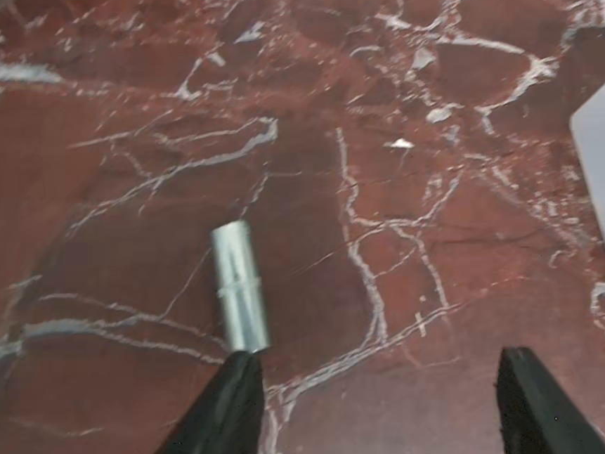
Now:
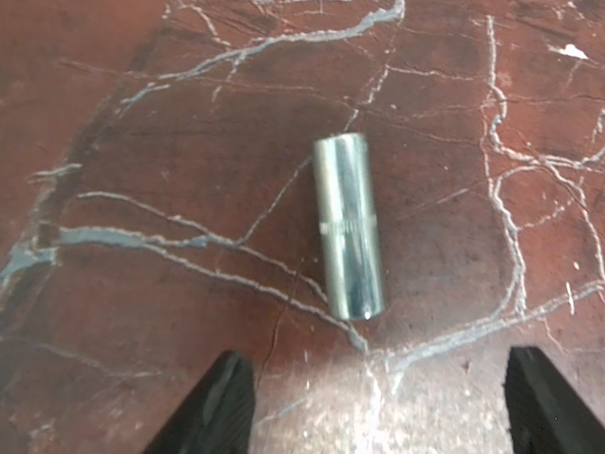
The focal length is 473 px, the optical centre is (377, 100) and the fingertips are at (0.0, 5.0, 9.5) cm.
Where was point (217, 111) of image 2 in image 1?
[142, 223]
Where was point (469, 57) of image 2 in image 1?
[326, 159]
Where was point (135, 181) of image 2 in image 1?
[82, 282]
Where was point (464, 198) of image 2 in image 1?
[331, 260]
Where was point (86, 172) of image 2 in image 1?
[45, 281]
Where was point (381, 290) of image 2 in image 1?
[269, 336]
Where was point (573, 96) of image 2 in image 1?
[405, 174]
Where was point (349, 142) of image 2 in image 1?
[235, 227]
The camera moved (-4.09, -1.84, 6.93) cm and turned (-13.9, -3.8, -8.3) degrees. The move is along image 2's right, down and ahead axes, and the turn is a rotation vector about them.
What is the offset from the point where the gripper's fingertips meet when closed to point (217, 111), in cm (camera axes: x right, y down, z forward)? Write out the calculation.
Same point in image 1: (142, 223)
Lens distortion: small
Corrected for the turn = (142, 223) rotated by (13.9, 3.8, 8.3) degrees = (179, 73)
Disparity in x = 179 - 217 = -38 px
Pixels from centre = 179 - 377 = -198 px
Depth = (focal length * move right - pixels from centre * move ahead) / disparity = (473 * (-4.09) - (-198) * 6.93) / (-38) = (-1934.57 - (-1372.14)) / (-38) = -562.43 / (-38) = 14.8 cm
Right of the camera = (x - centre x) * depth / focal length = (217 - 377) * 14.8 / 473 = -5.0 cm
Down from the camera = (y - centre y) * depth / focal length = (111 - 100) * 14.8 / 473 = 0.3 cm
Offset = (right, down, depth) - fingertips = (-5.0, 0.3, 14.8) - (0.0, 5.0, 9.5) = (-5.0, -4.7, 5.3) cm
Is that point where the fingertips would close? no
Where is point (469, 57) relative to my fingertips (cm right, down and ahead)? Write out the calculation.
Same point in image 1: (326, 159)
Lens distortion: small
Corrected for the turn = (326, 159) rotated by (13.9, 3.8, 8.3) degrees = (358, 38)
Disparity in x = 358 - 469 = -111 px
Pixels from centre = 358 - 377 = -19 px
Depth = (focal length * move right - pixels from centre * move ahead) / disparity = (473 * (-4.09) - (-19) * 6.93) / (-111) = (-1934.57 - (-131.67)) / (-111) = -1802.9 / (-111) = 16.2 cm
Right of the camera = (x - centre x) * depth / focal length = (469 - 377) * 16.2 / 473 = 3.2 cm
Down from the camera = (y - centre y) * depth / focal length = (57 - 100) * 16.2 / 473 = -1.5 cm
Offset = (right, down, depth) - fingertips = (3.2, -1.5, 16.2) - (0.0, 5.0, 9.5) = (3.2, -6.5, 6.7) cm
Is that point where the fingertips would close? no
